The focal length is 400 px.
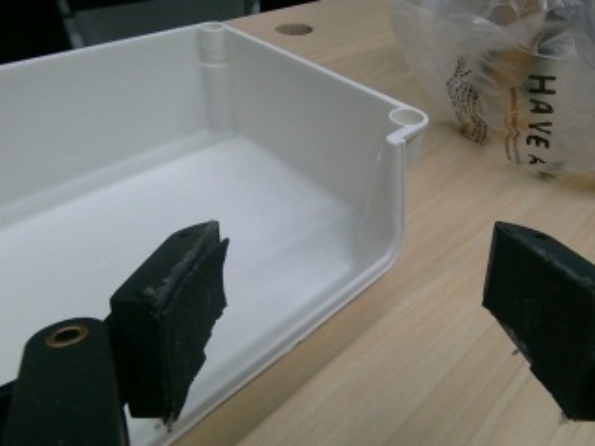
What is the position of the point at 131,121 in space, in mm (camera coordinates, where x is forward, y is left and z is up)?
(285, 115, 70)

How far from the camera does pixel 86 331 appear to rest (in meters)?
0.07

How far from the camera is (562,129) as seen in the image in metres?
0.25

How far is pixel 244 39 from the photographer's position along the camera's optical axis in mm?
272

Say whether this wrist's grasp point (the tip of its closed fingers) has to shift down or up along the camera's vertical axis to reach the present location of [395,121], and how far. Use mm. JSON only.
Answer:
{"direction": "up", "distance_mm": 54}

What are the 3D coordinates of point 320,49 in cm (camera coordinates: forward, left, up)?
(47.3, -2.8, 20.6)

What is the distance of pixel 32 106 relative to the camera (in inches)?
9.62

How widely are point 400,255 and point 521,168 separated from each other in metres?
0.14

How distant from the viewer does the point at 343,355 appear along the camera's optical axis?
183mm

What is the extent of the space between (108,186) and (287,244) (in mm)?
132

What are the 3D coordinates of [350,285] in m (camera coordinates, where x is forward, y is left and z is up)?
(0.179, -0.024, -0.028)

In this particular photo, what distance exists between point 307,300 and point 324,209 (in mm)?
72

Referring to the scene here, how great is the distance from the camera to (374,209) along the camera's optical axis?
0.20 metres

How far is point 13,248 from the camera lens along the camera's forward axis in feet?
0.77

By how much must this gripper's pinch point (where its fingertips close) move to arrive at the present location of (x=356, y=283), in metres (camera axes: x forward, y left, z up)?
(0.070, -0.010, -0.021)

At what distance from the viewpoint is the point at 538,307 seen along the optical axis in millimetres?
79

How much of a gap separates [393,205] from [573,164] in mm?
163

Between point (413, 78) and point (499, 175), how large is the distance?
17.3 centimetres

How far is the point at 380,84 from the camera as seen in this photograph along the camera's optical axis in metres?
0.40

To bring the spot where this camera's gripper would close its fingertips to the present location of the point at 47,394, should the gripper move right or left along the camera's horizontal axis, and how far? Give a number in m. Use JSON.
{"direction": "left", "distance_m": 0.050}

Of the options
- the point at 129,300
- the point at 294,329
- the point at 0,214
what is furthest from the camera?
the point at 0,214

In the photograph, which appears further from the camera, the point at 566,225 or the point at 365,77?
the point at 365,77

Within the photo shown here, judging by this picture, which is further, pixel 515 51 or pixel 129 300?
pixel 515 51

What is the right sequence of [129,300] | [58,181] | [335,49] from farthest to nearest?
[335,49] > [58,181] > [129,300]

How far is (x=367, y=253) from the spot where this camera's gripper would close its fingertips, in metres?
0.10

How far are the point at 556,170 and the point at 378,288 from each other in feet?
0.55
